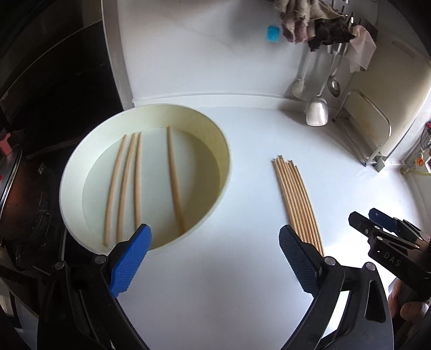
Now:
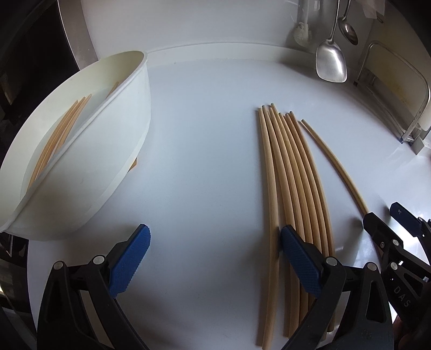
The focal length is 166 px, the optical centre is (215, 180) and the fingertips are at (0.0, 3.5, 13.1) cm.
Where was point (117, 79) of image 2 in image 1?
[166, 123]
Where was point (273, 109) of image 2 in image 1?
[282, 160]
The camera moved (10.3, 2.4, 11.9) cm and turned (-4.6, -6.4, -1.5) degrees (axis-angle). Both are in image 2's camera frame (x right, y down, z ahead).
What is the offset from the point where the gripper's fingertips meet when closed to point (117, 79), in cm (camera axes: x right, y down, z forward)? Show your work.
Same point in image 1: (166, 123)
Lens distortion: too large to triangulate
Depth by eye ≈ 20.0 cm
Right of the camera ≈ -16.3 cm
Down from the camera ≈ -16.8 cm
Offset = (right, down, depth) - fingertips = (-16.3, -16.8, 20.0) - (0.0, 3.5, 13.1) = (-16.3, -20.3, 6.9) cm
Between the fingers? no
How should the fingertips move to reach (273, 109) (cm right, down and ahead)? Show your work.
Same point in image 1: (282, 160)
Lens distortion: too large to triangulate
Depth by eye ≈ 18.3 cm
Right of the camera ≈ 7.2 cm
Down from the camera ≈ -8.8 cm
Offset = (right, down, depth) - fingertips = (7.2, -8.8, 18.3) - (0.0, 3.5, 13.1) = (7.2, -12.3, 5.2) cm
Between the fingers? no
